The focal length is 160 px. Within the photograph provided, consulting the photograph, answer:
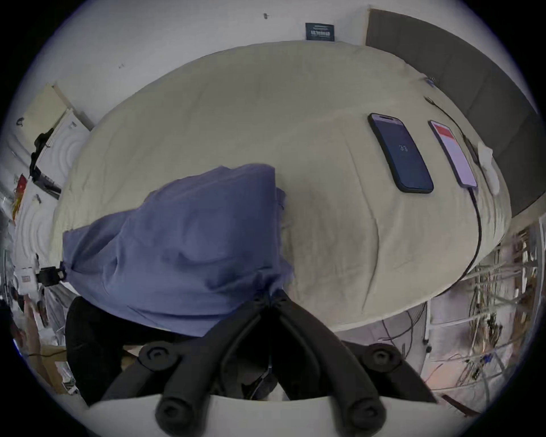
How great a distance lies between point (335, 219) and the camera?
0.160m

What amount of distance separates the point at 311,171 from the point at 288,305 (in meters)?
0.149

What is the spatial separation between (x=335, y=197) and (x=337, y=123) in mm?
128

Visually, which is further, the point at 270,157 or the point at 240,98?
the point at 240,98

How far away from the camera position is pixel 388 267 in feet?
0.451

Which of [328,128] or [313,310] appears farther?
[328,128]

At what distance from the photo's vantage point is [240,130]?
221mm

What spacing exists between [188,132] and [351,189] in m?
0.280

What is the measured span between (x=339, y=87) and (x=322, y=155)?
20.7 centimetres

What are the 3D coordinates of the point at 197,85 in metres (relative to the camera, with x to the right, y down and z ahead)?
(-0.214, -0.378, 0.323)

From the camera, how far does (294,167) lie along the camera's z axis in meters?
0.185

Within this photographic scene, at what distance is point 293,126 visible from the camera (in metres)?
0.210

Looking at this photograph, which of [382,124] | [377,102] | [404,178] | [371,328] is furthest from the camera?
[371,328]

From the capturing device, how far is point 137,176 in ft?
0.739

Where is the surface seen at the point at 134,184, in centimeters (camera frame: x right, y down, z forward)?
(-25.4, -6.4, 22.0)

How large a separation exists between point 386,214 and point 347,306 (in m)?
0.109

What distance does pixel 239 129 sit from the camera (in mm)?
222

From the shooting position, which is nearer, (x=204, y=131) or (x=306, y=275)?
(x=306, y=275)

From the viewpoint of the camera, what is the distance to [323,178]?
0.176 meters

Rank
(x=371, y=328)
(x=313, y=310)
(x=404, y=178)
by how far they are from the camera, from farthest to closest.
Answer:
(x=371, y=328)
(x=404, y=178)
(x=313, y=310)

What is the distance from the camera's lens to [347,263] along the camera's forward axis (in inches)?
5.70

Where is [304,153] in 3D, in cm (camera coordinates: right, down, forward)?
(4.0, -8.2, 19.1)

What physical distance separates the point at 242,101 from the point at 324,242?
11.27 inches
